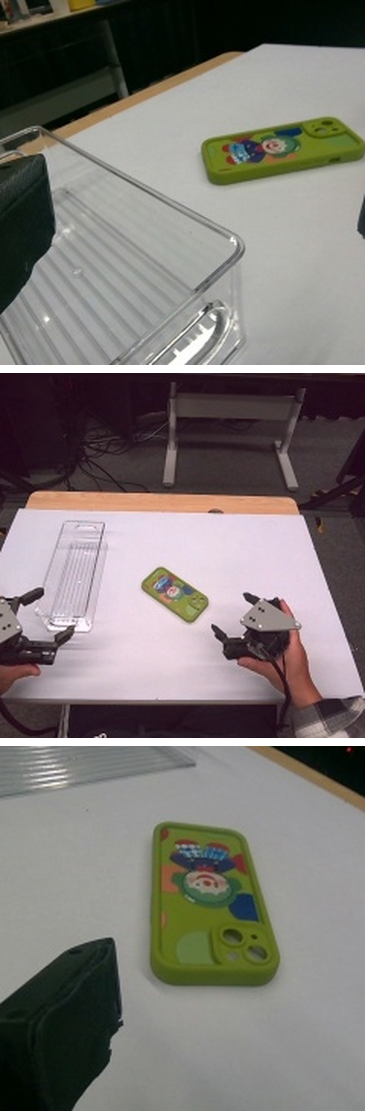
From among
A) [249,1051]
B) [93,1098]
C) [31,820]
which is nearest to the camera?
[93,1098]

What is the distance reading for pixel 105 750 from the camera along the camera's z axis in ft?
1.321

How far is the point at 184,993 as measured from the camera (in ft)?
0.655

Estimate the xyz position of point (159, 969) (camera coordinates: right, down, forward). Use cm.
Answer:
(-1.2, 2.2, 20.0)

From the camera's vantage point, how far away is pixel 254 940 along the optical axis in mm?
216

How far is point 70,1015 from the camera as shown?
0.070m

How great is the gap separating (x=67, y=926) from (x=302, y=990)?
0.144 metres

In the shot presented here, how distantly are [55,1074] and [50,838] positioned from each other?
246 millimetres

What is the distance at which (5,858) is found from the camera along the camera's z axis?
10.24 inches

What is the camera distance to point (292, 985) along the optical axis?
0.694ft

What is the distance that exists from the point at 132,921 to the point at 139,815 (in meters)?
0.130

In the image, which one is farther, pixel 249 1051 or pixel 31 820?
pixel 31 820

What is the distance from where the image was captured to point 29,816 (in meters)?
0.297

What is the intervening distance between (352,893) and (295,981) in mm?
120

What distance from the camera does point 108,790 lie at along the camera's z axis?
1.134ft

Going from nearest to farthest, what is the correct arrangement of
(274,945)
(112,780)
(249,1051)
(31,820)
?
1. (249,1051)
2. (274,945)
3. (31,820)
4. (112,780)

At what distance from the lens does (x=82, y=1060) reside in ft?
0.240

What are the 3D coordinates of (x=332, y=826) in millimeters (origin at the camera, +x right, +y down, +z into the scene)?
(159, -108, 365)

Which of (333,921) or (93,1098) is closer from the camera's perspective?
(93,1098)

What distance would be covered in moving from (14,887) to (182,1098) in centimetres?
16.5

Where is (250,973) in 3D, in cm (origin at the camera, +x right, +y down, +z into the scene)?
(3.9, 2.5, 20.1)

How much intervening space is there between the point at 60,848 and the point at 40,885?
0.042m
